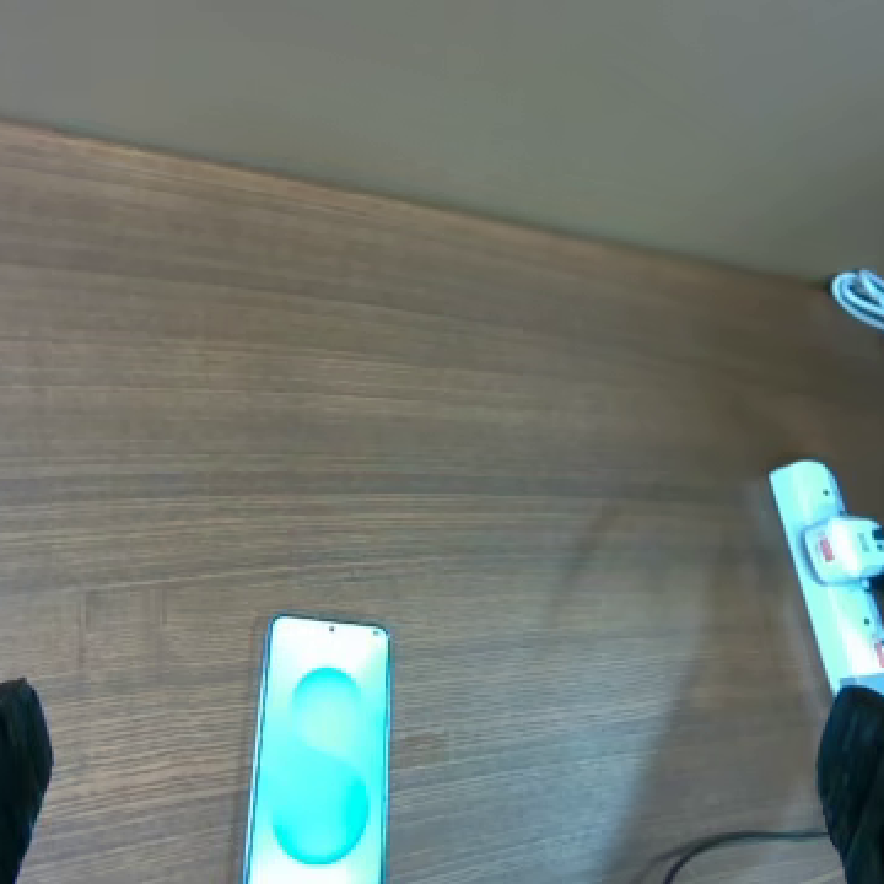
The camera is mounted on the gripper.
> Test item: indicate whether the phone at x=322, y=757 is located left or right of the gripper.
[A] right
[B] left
B
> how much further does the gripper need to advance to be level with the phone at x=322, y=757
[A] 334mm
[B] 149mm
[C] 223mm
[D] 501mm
C
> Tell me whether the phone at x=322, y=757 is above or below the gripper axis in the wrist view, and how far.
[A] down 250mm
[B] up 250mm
A
